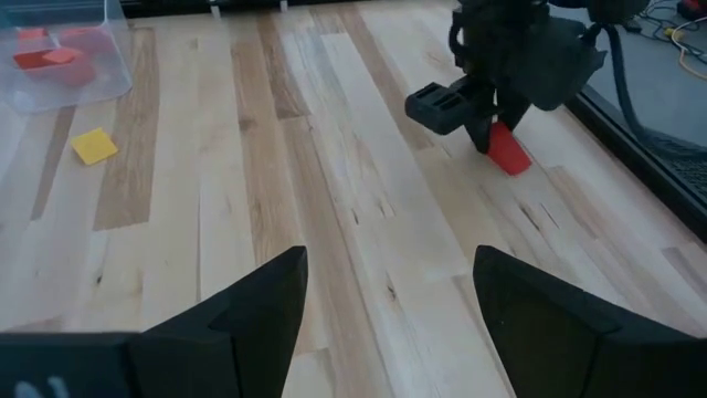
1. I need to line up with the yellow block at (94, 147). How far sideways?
left: 11.0 inches
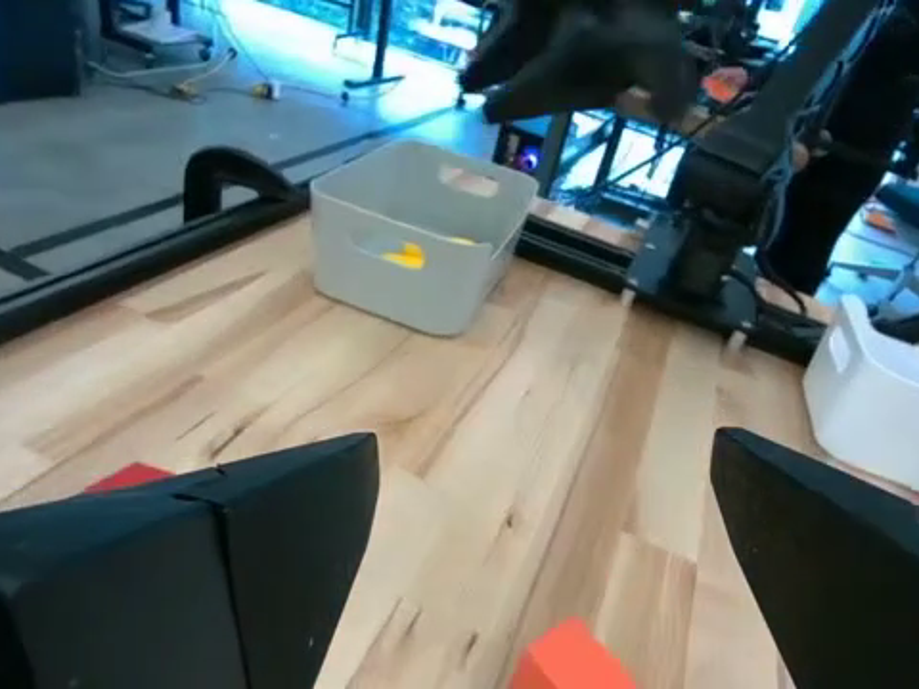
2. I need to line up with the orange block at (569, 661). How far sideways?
right: 0.8 inches
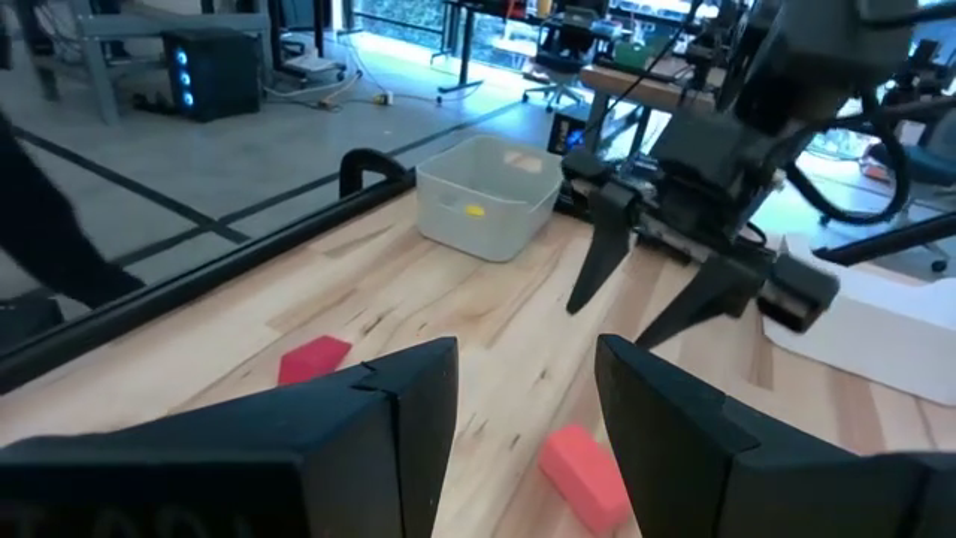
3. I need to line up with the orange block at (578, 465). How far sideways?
right: 2.0 inches
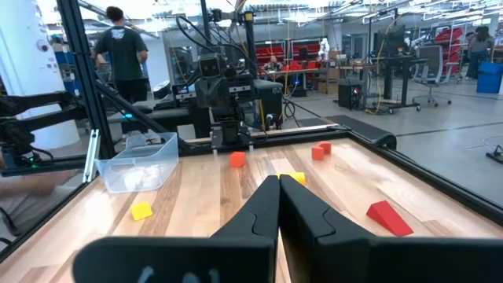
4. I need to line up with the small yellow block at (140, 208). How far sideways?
left: 8.7 inches
